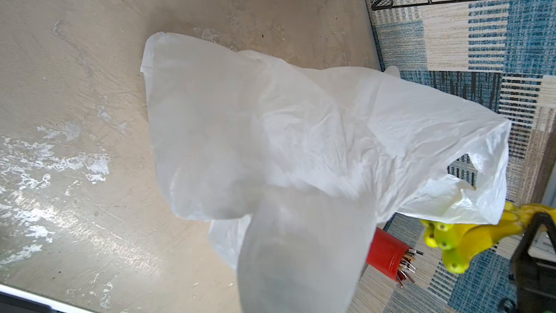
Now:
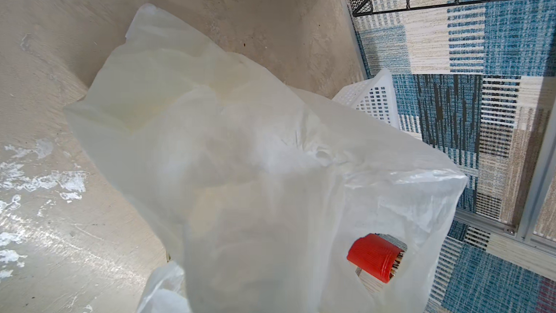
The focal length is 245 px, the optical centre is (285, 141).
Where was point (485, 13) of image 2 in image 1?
[509, 9]
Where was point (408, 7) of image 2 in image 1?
[429, 1]
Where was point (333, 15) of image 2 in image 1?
[351, 9]
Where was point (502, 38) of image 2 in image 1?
[525, 36]
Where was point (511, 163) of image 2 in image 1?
[526, 164]
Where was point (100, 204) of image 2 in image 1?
[122, 186]
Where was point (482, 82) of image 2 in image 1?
[501, 80]
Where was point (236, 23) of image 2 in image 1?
[255, 13]
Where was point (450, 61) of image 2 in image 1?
[469, 58]
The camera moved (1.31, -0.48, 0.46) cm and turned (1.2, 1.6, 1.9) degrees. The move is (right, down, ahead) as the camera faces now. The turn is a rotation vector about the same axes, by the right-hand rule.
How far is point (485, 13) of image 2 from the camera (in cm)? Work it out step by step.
Same point in image 1: (509, 9)
Lens distortion: small, but non-square pixels can throw off triangulation
Estimated depth ≈ 44.4 cm
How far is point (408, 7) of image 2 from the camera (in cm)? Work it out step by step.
Same point in image 1: (429, 1)
Lens distortion: small, but non-square pixels can throw off triangulation
Estimated depth ≈ 51.7 cm
